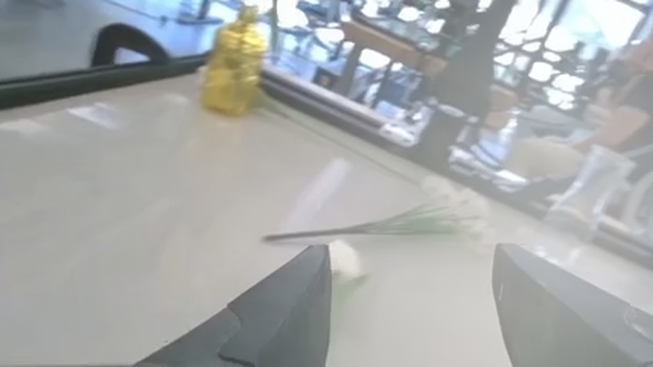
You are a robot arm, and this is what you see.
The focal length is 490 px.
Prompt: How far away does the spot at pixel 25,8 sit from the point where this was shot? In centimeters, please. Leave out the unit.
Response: 323.1

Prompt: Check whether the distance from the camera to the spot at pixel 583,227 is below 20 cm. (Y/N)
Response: N.

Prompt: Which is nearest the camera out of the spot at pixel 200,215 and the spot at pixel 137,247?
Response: spot at pixel 137,247

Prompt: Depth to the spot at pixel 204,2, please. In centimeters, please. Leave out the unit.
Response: 445.8

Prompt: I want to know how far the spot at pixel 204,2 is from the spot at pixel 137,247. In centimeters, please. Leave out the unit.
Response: 452.8

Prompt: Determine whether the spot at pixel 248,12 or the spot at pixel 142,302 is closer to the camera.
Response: spot at pixel 142,302

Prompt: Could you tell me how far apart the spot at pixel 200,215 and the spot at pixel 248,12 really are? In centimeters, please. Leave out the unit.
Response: 29.1

